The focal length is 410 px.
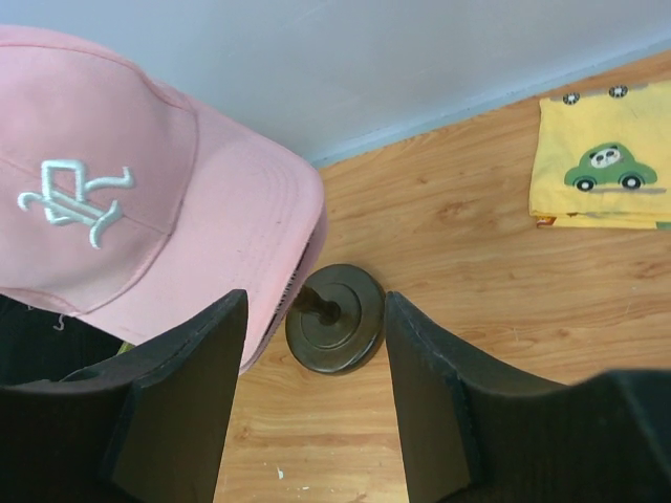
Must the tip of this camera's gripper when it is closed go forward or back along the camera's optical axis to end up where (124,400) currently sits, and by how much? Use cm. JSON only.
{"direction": "back", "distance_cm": 8.7}

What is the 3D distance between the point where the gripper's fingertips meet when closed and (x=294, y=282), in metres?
0.07

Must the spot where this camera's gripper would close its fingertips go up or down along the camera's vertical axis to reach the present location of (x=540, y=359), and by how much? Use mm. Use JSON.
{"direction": "down", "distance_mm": 100}

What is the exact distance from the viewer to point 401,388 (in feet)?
0.39

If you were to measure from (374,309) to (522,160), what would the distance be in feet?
0.91

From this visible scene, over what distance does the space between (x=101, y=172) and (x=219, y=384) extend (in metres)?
0.14

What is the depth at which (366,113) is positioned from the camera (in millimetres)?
651

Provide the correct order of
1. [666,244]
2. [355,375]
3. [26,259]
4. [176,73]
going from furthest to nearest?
[176,73]
[355,375]
[666,244]
[26,259]

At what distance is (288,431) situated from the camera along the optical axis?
54.5 centimetres

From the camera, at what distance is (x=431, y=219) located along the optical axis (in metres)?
0.57

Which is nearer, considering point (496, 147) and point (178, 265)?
point (178, 265)

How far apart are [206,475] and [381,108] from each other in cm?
61.4

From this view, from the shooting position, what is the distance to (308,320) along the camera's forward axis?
0.57 m

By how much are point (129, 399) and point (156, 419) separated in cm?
1.2

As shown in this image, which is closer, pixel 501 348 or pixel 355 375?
pixel 501 348

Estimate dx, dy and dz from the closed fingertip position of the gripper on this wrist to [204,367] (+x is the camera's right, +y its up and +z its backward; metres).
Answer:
(-0.026, -0.010, 0.047)

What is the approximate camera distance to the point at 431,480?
8.5 cm

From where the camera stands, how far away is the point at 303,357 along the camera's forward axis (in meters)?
0.56

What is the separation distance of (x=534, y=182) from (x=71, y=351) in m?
0.61

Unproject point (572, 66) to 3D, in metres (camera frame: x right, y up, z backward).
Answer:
(0.336, 0.254, -0.563)

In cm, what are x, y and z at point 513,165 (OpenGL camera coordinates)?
(24.2, 11.2, -54.3)

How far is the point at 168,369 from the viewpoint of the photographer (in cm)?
8.0

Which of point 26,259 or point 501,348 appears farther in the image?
point 501,348

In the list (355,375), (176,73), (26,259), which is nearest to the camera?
(26,259)

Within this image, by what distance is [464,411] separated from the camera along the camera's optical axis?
0.209ft

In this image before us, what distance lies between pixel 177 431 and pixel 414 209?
537mm

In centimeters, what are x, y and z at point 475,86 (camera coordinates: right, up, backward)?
(21.2, 24.0, -60.1)
